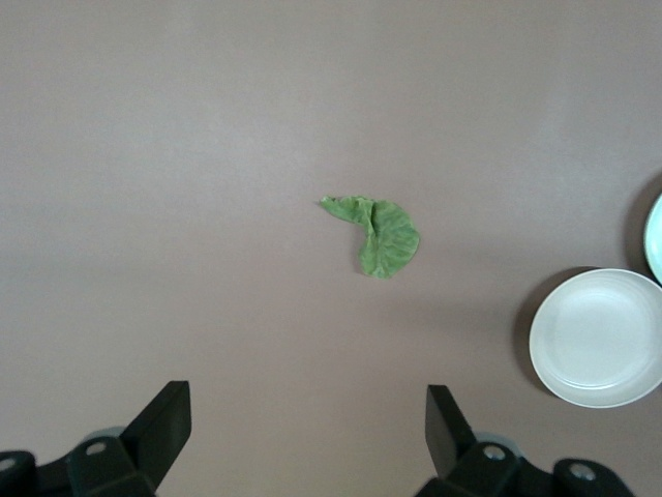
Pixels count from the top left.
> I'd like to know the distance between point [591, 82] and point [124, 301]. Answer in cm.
~72.2 centimetres
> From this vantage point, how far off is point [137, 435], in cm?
~11.4 centimetres
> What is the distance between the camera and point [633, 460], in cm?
~58.7 centimetres
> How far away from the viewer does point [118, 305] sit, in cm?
~60.4 centimetres
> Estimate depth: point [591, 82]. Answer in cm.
~52.1 centimetres
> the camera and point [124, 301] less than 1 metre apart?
yes
